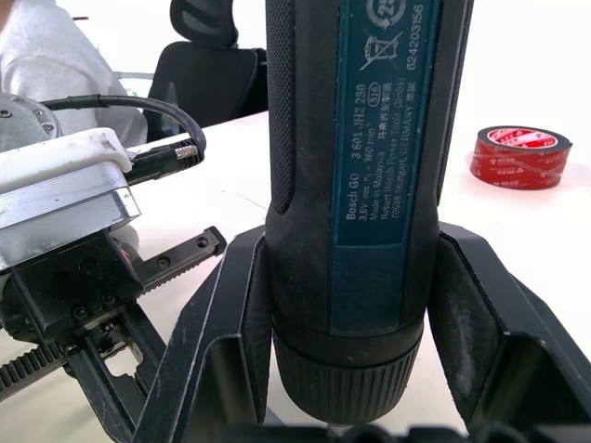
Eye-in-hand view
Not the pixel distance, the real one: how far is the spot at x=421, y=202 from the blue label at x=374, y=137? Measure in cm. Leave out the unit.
1.6
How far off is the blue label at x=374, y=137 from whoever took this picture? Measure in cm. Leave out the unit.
6.2
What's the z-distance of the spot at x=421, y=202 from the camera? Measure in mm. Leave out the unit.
68
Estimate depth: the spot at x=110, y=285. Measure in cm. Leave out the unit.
13.5
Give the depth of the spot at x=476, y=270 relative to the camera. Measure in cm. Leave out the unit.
6.6
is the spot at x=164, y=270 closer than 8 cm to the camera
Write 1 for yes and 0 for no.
0
